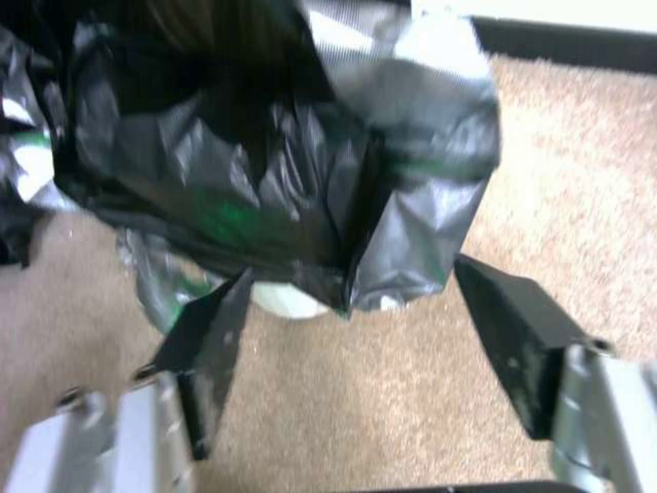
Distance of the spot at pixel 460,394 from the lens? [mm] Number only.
397
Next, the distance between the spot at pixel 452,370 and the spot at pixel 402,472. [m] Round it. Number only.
0.11
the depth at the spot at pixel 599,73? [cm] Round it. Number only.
53
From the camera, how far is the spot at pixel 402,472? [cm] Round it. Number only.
38
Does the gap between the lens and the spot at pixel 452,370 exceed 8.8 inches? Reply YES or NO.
YES.
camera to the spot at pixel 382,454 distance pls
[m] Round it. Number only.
0.38
